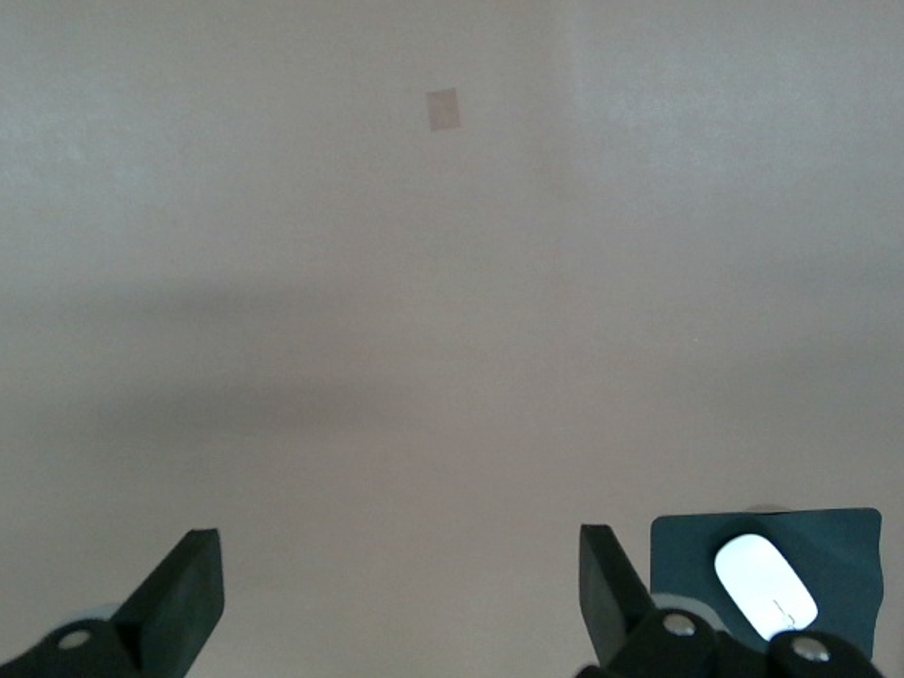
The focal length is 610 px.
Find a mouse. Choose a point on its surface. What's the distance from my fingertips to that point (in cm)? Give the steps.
Where the fingertips would meet: pixel (403, 538), depth ≈ 16.4 cm
Mouse: pixel (759, 580), depth ≈ 52.9 cm
Forward = object depth − fingertip depth = 52.9 − 16.4 = 36.5 cm
Right of the fingertips ≈ 28.9 cm
Down from the fingertips ≈ 17.6 cm
Total distance = √(forward² + right² + down²) = √(36.5² + 28.9² + 17.6²) = 49.8 cm
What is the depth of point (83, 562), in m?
0.546
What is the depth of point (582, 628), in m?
0.556
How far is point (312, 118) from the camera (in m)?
0.478
